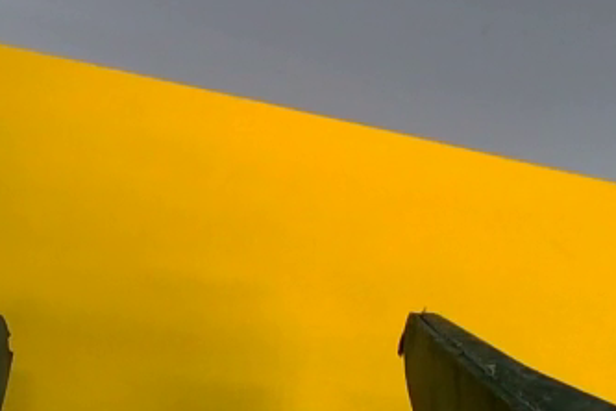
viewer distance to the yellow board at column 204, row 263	20 centimeters
